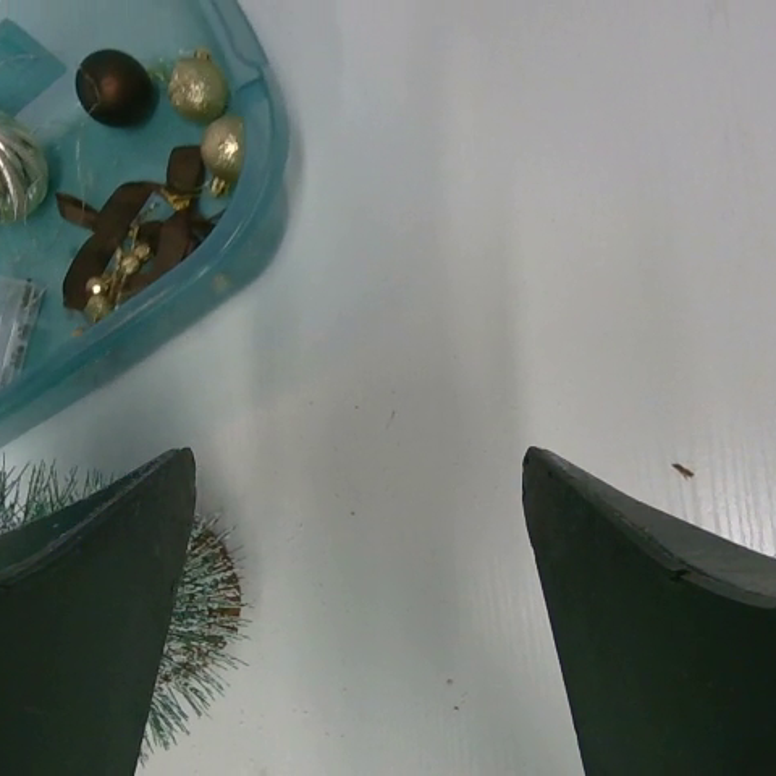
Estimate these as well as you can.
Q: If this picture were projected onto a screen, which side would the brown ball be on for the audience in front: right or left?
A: left
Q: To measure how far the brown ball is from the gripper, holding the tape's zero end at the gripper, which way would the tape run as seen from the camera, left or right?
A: left
